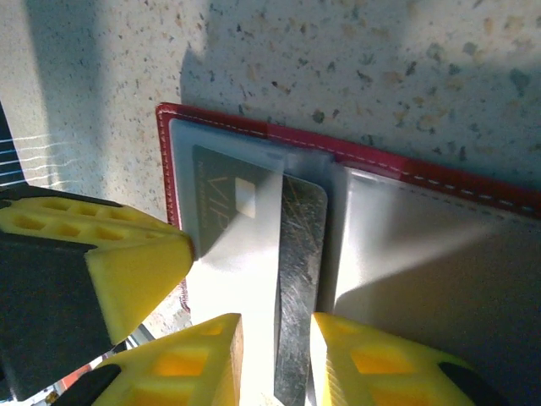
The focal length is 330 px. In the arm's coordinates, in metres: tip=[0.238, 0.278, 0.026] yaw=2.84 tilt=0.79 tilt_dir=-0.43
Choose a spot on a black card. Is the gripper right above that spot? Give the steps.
Black card: at (301, 254)
Going straight down, the gripper lands at: (296, 315)
Offset right in the picture: about 0.002 m
Offset up in the picture: about 0.021 m
Picture right, in the arm's axes = (cos(yaw), sin(yaw)) = (cos(2.84), sin(2.84)) = (-0.955, 0.297)
Picture up, in the arm's axes = (-sin(yaw), cos(yaw)) = (-0.297, -0.955)
Move = offset right * picture right + offset up * picture up = 0.002 * (-0.955, 0.297) + 0.021 * (-0.297, -0.955) = (-0.008, -0.019) m
New position = tip + move = (0.238, 0.278) + (-0.008, -0.019) = (0.230, 0.259) m
Length of the move = sqrt((-0.008)^2 + (-0.019)^2) = 0.021 m
Lined up (within 0.02 m)? 0.021 >= 0.02, so no
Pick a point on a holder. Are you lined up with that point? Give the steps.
Holder: at (215, 119)
Going straight down, the gripper lands at: (296, 315)
Offset right in the picture: about -0.043 m
Offset up in the picture: about 0.054 m
Picture right, in the arm's axes = (cos(yaw), sin(yaw)) = (cos(2.84), sin(2.84)) = (-0.955, 0.297)
Picture up, in the arm's axes = (-sin(yaw), cos(yaw)) = (-0.297, -0.955)
Move = offset right * picture right + offset up * picture up = -0.043 * (-0.955, 0.297) + 0.054 * (-0.297, -0.955) = (0.025, -0.064) m
New position = tip + move = (0.238, 0.278) + (0.025, -0.064) = (0.263, 0.214) m
Length of the move = sqrt(0.025^2 + (-0.064)^2) = 0.069 m
Lined up (within 0.02 m)? 0.069 >= 0.02, so no
